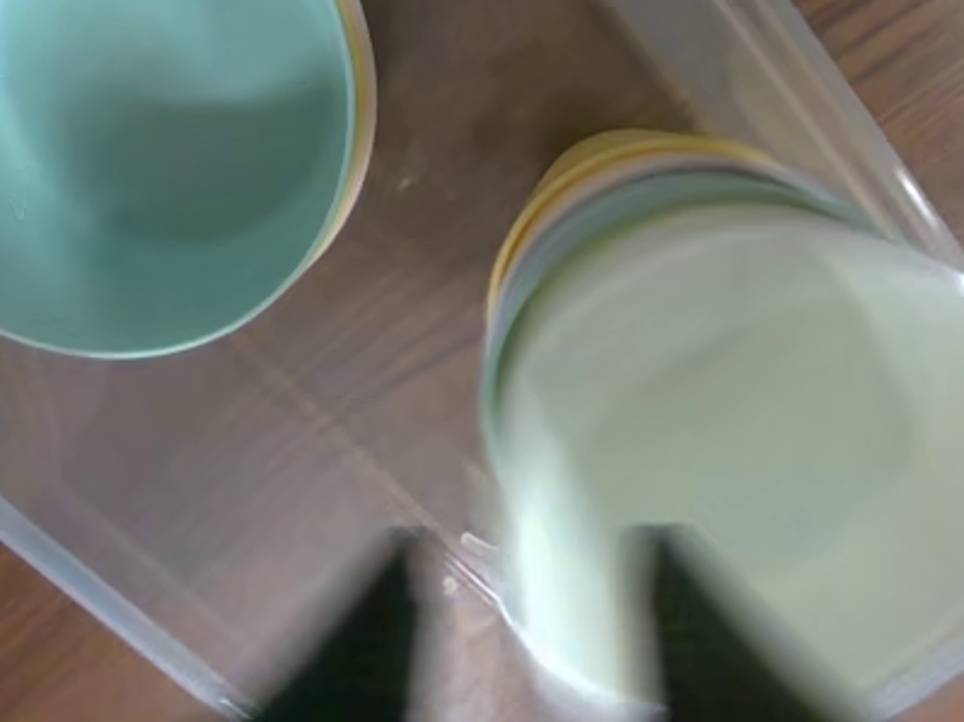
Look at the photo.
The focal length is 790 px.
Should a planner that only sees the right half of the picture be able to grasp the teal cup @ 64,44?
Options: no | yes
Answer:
no
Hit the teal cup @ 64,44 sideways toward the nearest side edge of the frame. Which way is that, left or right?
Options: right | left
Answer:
left
